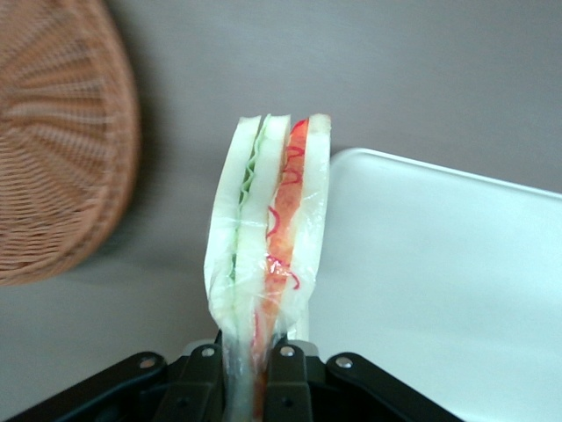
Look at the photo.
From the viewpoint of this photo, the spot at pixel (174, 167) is 0.304 m away.
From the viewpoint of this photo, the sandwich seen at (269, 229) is 0.135 m away.
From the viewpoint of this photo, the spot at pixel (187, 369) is 0.106 m away.
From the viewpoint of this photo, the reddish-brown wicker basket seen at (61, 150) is 0.291 m away.
